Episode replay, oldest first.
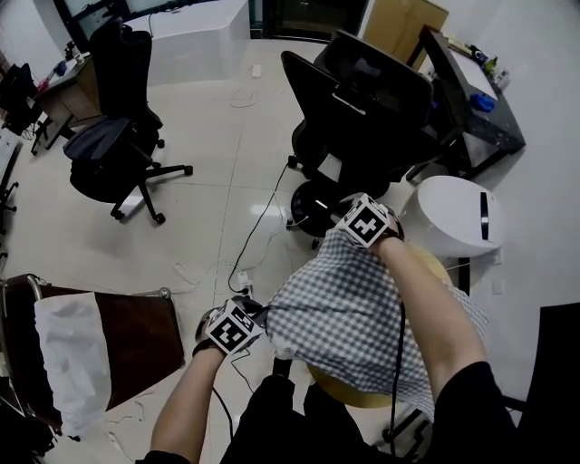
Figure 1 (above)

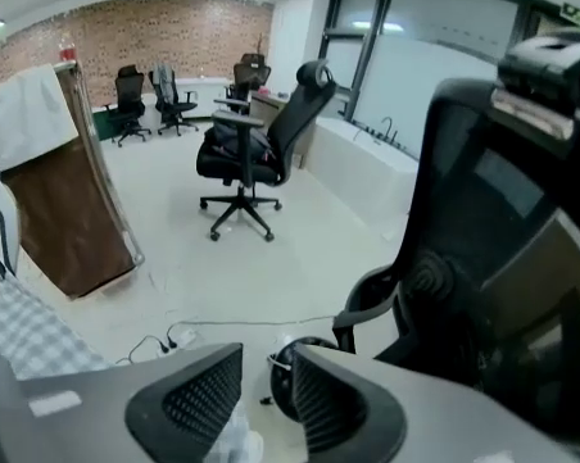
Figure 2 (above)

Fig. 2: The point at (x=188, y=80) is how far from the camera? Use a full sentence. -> In camera coordinates, the point at (x=188, y=80) has a depth of 2.68 m.
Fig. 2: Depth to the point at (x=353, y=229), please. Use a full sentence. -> The camera sees the point at (x=353, y=229) at a depth of 1.68 m.
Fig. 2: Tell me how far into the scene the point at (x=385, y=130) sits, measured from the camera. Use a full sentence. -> Relative to the camera, the point at (x=385, y=130) sits at a depth of 2.16 m.
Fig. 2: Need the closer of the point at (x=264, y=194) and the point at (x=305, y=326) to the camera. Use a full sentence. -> The point at (x=264, y=194) and the point at (x=305, y=326) differ in depth, and the closer of them is the point at (x=305, y=326).
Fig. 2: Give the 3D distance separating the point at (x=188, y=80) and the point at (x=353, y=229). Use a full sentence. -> Going straight from the point at (x=188, y=80) to the point at (x=353, y=229) covers 3.59 m.
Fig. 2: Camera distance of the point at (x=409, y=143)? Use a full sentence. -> From the lens, the point at (x=409, y=143) is about 1.95 m away.
